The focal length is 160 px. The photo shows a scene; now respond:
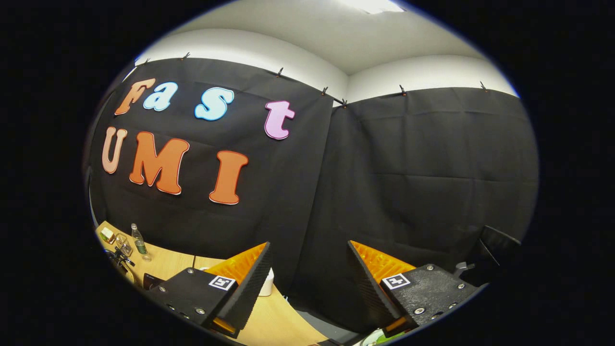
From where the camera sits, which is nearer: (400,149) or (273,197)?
(400,149)

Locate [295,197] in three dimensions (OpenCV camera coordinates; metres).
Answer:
(-0.085, 0.162, 1.030)

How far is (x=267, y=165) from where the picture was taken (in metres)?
0.923

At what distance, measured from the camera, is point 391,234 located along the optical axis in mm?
611

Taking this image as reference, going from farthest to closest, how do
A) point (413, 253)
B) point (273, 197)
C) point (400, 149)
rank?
point (273, 197) → point (400, 149) → point (413, 253)

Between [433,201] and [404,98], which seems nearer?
[433,201]

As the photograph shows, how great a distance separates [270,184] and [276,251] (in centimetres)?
54.5

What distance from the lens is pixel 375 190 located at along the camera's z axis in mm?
758

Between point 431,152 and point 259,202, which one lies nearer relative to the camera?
point 431,152

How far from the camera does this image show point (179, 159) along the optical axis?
58.9 centimetres

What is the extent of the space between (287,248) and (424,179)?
0.993 meters

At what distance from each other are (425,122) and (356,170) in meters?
0.529

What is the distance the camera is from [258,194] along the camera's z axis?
35.15 inches

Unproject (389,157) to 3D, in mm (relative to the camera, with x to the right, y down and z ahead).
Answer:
(430, -116, 731)

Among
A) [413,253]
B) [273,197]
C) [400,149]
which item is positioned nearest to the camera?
[413,253]

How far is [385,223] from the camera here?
0.656 meters

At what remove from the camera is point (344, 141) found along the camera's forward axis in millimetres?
1059

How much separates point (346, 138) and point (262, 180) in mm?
667

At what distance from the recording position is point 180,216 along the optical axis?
603 mm

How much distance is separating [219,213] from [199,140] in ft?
1.551

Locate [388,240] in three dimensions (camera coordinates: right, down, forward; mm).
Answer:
(387, 350, 607)

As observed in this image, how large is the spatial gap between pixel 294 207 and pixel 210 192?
55.8 cm

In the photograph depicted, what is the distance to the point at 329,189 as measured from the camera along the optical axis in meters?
1.030
